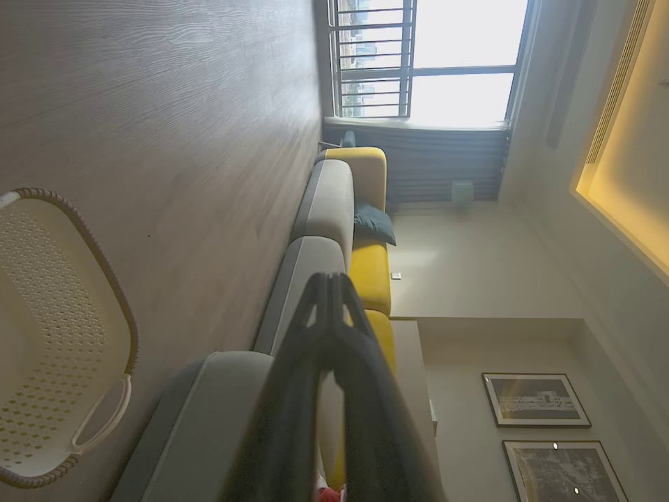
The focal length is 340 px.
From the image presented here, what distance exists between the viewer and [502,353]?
2861mm

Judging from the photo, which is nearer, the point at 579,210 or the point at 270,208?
the point at 270,208

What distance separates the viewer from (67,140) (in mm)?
559

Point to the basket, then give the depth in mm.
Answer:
[35,335], 483 mm

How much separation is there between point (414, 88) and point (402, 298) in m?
2.469

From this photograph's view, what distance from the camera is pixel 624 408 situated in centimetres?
238.5

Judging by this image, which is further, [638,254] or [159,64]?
[638,254]

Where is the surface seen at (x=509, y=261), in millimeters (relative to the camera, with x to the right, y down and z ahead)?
(1741, 102, 3369)

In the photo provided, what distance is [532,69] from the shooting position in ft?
11.450

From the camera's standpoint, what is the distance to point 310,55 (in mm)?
2953

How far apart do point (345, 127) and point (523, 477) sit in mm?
3416

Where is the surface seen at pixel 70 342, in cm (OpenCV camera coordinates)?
(-38.3, 13.3, 49.3)

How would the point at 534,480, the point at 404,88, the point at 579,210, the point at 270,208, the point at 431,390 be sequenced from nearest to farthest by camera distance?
the point at 270,208 → the point at 534,480 → the point at 431,390 → the point at 579,210 → the point at 404,88

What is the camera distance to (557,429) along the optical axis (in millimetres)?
2350

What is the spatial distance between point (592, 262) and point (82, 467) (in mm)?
3841

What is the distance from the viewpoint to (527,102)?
3662mm

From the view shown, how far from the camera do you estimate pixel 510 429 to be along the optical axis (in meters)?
2.351

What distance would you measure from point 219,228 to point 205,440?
0.677 metres
